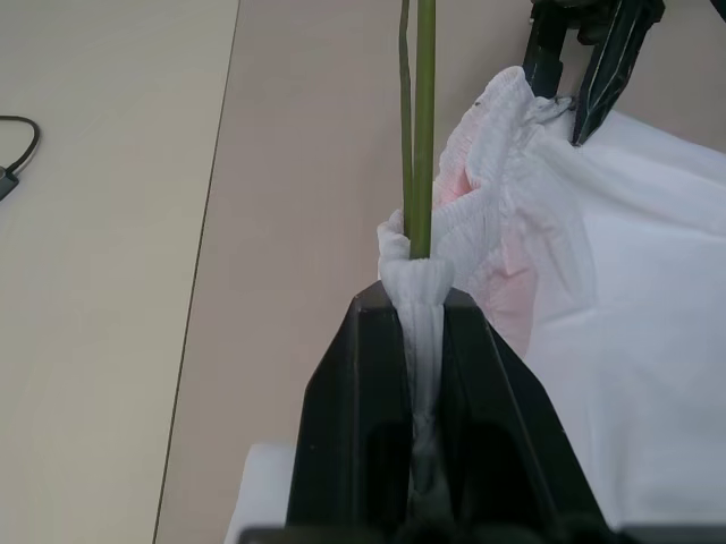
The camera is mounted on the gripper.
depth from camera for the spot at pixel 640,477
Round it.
I'd estimate 18 cm.
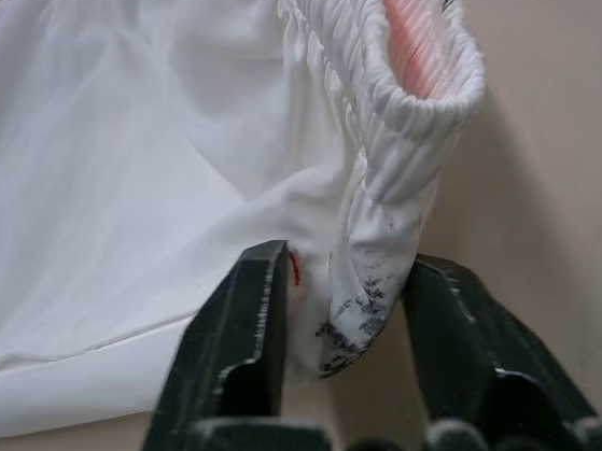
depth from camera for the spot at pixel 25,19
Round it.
I'd estimate 22 cm.
